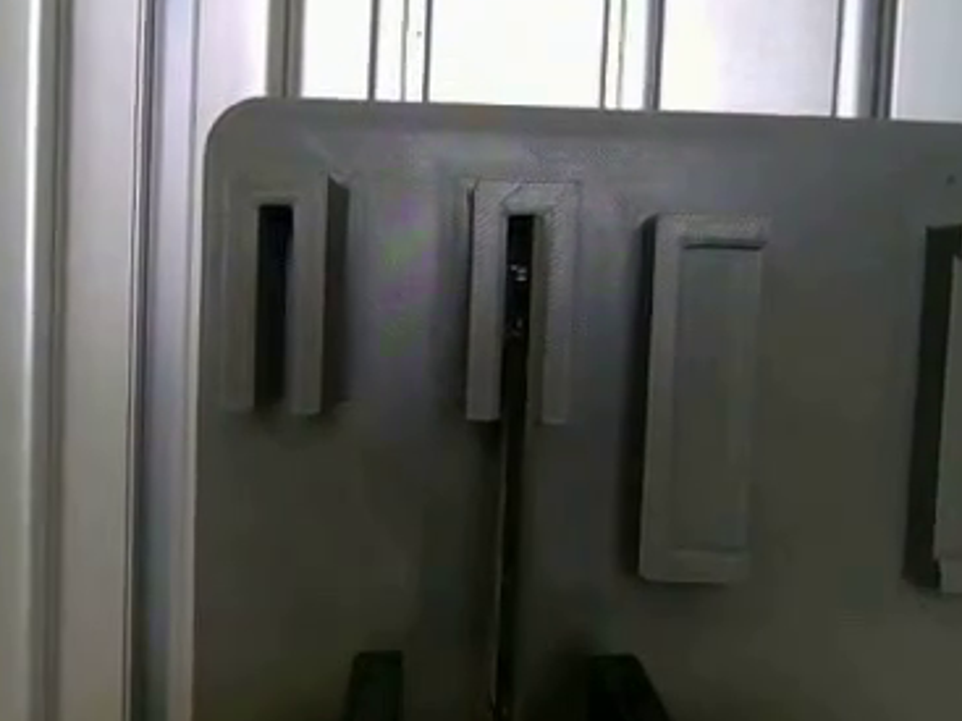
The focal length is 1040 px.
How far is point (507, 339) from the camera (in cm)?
15.9
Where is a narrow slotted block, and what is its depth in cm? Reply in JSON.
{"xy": [703, 279], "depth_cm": 16.2}
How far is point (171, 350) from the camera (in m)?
0.182
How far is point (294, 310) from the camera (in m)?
0.150
